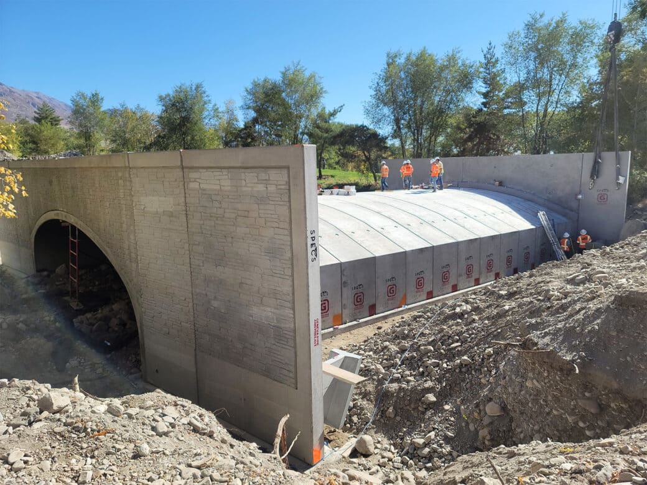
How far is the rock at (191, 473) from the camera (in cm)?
494.9
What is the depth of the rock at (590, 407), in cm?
641.0
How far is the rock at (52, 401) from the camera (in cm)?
568.8
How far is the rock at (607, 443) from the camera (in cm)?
494.1
